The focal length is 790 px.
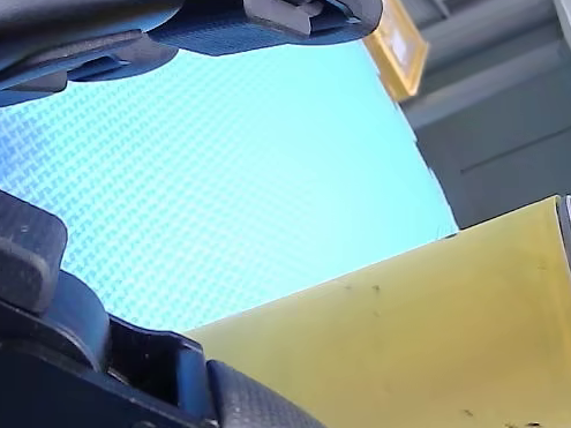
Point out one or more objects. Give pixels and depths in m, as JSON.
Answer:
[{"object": "can", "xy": [431, 342], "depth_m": 0.161}]

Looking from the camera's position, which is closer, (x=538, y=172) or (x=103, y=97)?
(x=103, y=97)

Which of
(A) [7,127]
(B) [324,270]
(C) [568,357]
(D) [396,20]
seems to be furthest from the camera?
(D) [396,20]

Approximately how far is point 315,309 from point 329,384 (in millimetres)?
20

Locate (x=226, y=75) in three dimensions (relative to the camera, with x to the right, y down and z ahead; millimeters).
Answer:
(-28, -67, 376)

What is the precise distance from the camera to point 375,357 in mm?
166

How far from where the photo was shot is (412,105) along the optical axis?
1.686m

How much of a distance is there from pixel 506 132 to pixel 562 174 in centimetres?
23.3

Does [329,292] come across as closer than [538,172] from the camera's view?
Yes

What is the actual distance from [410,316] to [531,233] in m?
0.032

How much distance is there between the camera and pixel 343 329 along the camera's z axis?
174 mm

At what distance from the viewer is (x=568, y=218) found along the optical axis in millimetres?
157

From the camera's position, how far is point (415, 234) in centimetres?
51.3

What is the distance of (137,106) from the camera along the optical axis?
0.300 m

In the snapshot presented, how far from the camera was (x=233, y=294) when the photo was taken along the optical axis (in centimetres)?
30.4

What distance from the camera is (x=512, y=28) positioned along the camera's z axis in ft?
7.351

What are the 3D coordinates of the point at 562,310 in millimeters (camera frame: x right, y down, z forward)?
(55, 19, 147)
